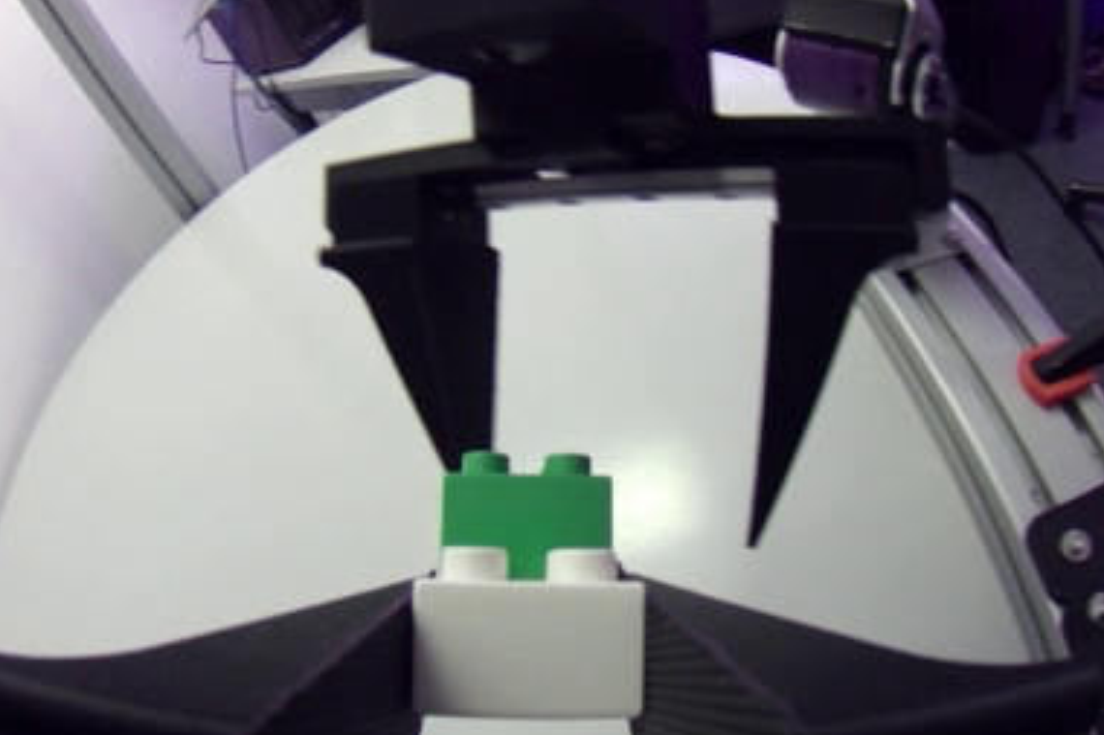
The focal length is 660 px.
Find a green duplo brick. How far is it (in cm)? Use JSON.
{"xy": [524, 512], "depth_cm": 12.0}
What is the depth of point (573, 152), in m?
0.134
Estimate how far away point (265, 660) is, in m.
0.057
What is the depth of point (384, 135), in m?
0.733
